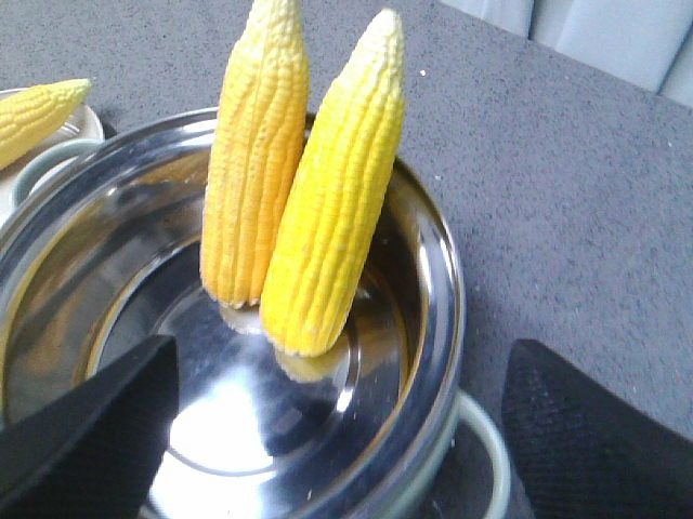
distance, fingertips to the pot = 19.6 centimetres
fingertip-to-corn seen at x=344, y=168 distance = 14.4 centimetres
